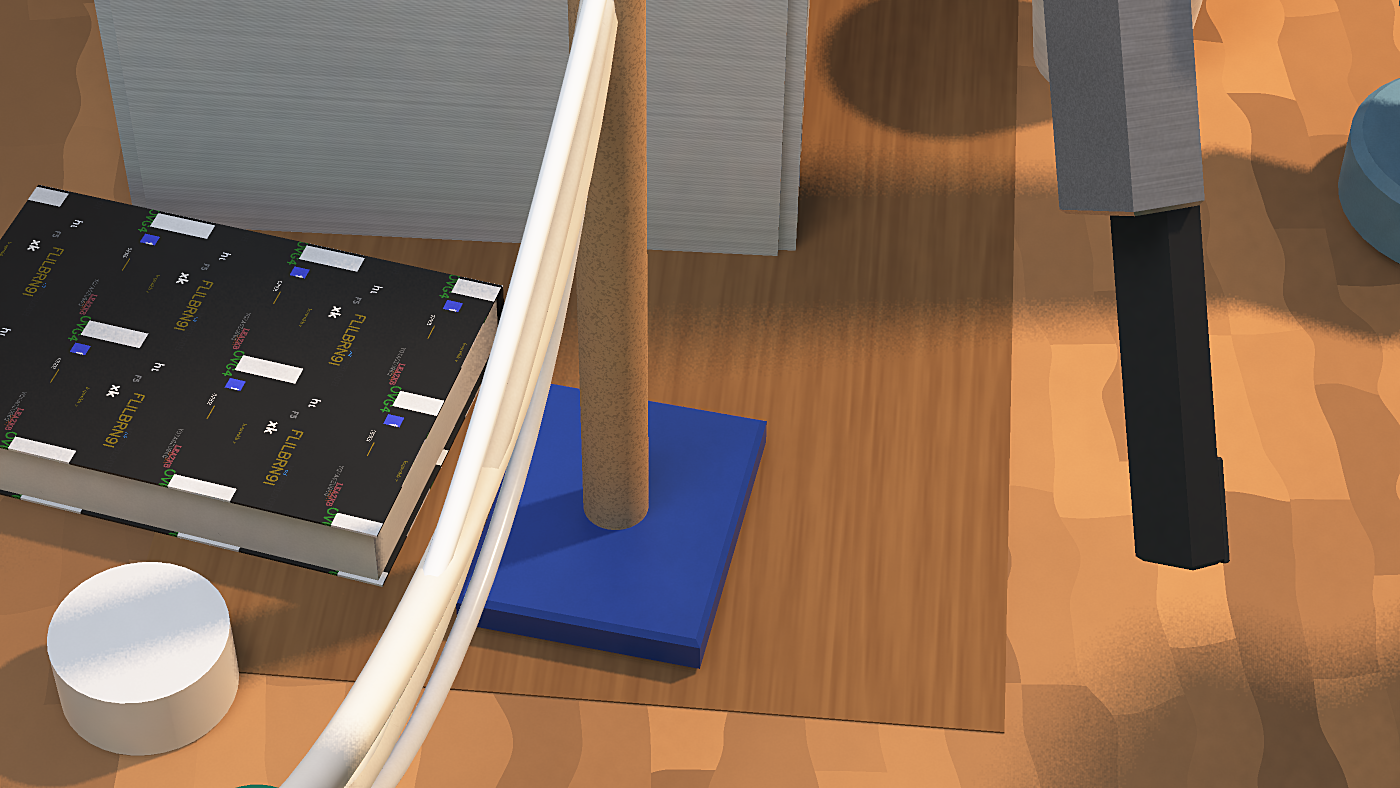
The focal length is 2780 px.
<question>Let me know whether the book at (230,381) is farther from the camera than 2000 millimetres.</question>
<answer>No.</answer>
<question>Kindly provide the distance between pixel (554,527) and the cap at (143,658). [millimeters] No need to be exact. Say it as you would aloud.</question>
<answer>One hundred forty-seven millimetres.</answer>
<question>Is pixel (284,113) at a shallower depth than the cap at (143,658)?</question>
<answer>No.</answer>
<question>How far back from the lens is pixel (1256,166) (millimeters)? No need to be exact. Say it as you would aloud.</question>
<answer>One thousand one hundred thirteen millimetres.</answer>
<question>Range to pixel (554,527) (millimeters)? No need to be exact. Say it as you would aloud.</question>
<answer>Nine hundred fifty-seven millimetres.</answer>
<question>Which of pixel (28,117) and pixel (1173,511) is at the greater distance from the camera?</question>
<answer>Pixel (28,117).</answer>
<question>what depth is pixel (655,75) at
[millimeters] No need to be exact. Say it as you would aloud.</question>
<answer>One thousand twelve millimetres.</answer>
